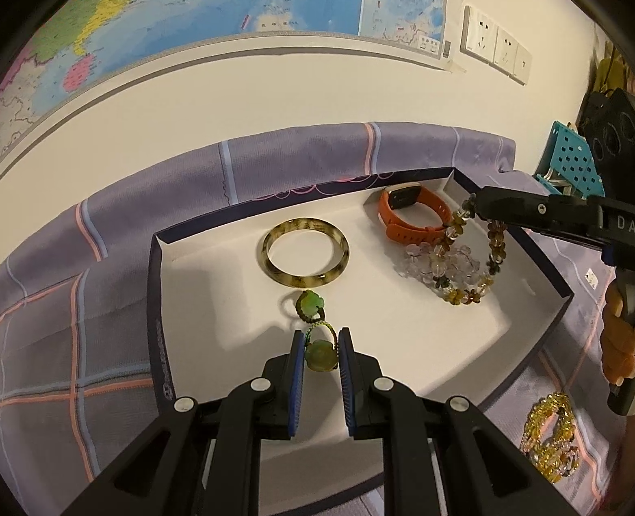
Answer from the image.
> Based on this photo, what's the distance between the surface at <429, 388> and the surface at <373, 69>? Roughly is fine.
32 cm
> How far back from the surface at <334, 469> is the surface at <178, 257> along the optical axis? Roughly is fine.
8 cm
> What distance separates the surface at <429, 388> from the camera? Roughly is fine.
12 cm
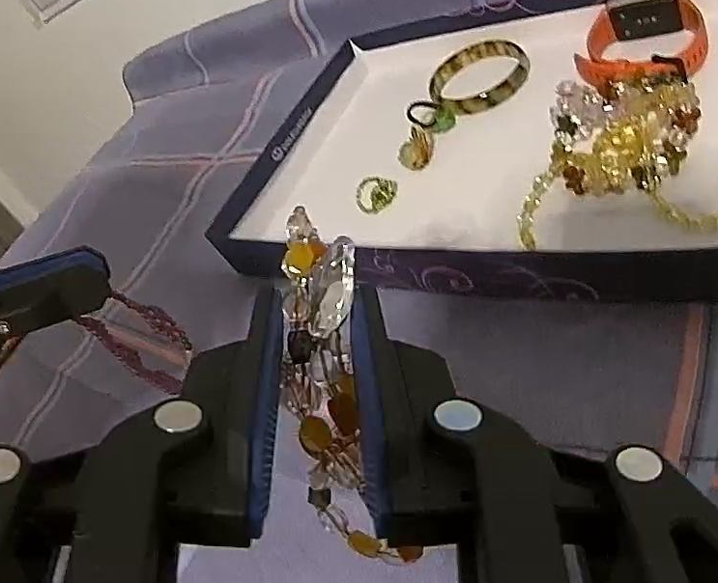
> Based on this photo, what's the distance between the surface at <42, 528> and the surface at <670, 70>? Roughly is fine.
28 cm
> How far back from the surface at <42, 528> is the surface at <513, 58> along the optical axis? Roughly is fine.
26 cm
> What distance separates the surface at <615, 156> from the camera? Roughly is fine.
23 cm
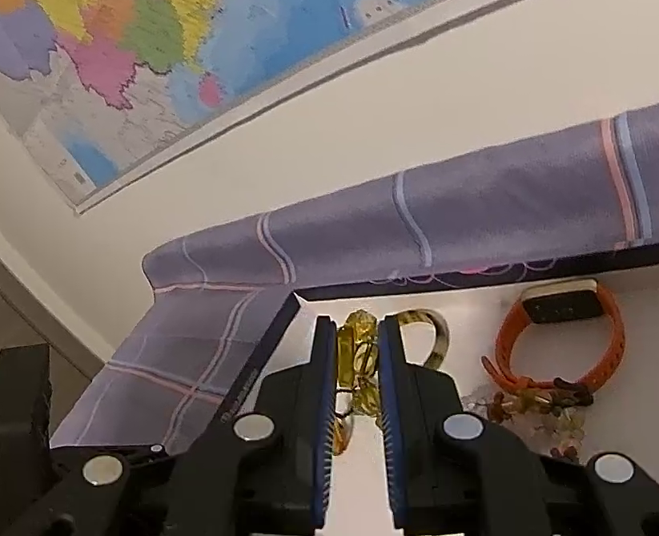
> Based on this photo, what's the distance between the surface at <12, 424> and the surface at <298, 54>? Roughly is fine.
30 cm
> How far back from the surface at <642, 306> is the surface at <344, 74> along the optical axis? Roughly is fine.
13 cm
> What distance separates the surface at <12, 424> from the camera? Roughly is fine.
15 cm
